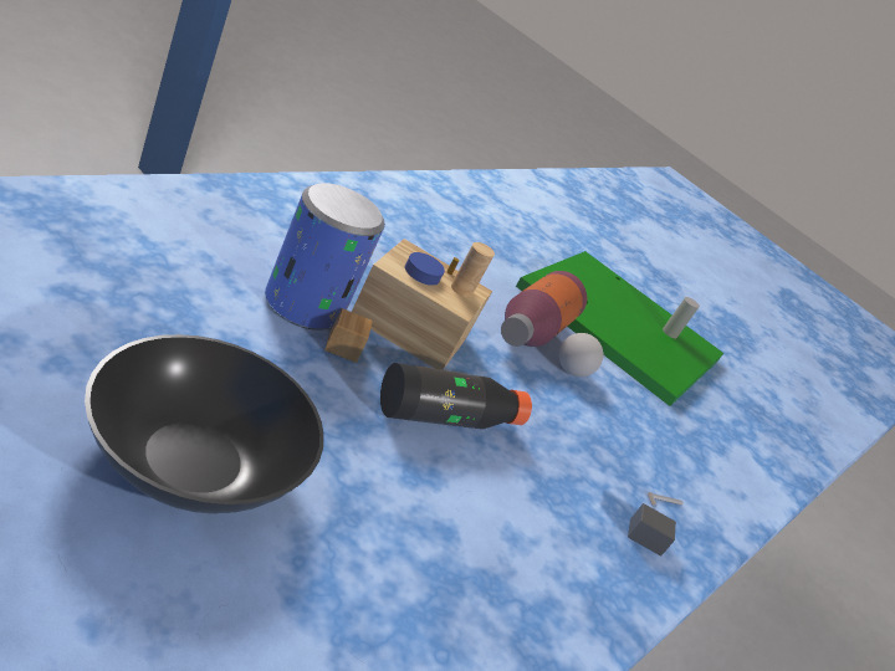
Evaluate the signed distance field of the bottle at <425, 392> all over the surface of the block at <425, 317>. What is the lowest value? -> around 3.9 centimetres
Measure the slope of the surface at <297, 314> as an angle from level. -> around 89 deg
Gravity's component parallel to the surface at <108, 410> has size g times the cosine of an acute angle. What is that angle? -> around 39 deg
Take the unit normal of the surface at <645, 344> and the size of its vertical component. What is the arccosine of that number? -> around 0 deg
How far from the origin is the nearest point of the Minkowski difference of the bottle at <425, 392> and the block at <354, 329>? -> around 3.5 centimetres
